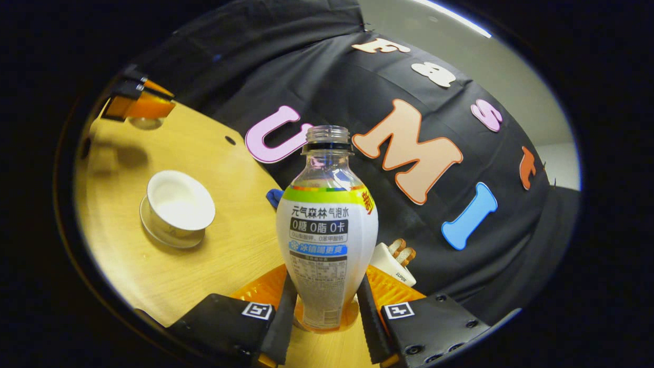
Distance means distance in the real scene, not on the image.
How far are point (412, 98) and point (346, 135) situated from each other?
82.7 cm

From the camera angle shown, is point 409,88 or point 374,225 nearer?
point 374,225

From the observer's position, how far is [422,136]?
2.147ft

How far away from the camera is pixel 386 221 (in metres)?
0.665

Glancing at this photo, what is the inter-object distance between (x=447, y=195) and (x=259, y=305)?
779 mm

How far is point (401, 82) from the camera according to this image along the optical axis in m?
0.678

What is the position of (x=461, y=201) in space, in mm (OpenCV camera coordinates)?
(601, 82, 579)

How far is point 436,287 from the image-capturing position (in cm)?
52.9

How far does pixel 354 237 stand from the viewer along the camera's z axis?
0.091 metres

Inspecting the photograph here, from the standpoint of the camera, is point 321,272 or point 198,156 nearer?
point 321,272

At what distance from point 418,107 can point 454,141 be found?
0.257 metres

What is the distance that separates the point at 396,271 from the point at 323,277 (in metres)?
0.385

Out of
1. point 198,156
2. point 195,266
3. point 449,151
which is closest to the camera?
point 195,266

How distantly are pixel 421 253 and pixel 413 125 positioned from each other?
64.9cm

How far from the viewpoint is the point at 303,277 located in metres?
0.093

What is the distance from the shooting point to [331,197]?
0.094 metres

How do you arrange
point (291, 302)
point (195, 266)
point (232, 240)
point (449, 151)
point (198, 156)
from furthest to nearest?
1. point (449, 151)
2. point (198, 156)
3. point (232, 240)
4. point (195, 266)
5. point (291, 302)

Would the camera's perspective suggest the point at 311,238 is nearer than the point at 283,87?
Yes

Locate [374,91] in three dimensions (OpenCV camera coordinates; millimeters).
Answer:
(237, -530, 711)

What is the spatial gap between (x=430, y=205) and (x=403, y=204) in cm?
12.5

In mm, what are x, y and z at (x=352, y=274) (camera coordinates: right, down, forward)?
(16, 66, 94)

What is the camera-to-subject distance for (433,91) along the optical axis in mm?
645

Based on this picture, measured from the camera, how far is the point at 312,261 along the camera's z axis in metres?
0.089
